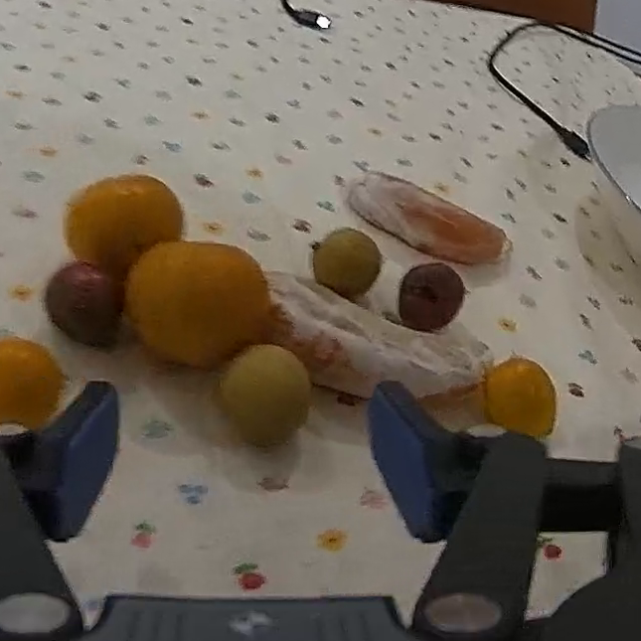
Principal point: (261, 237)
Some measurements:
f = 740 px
Query: Relative to the camera, what is the 3D location of the peeled citrus segment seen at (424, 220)? Give three values in cm along the axes x right, y down, z forward.
Result: (6.8, -0.1, 28.2)
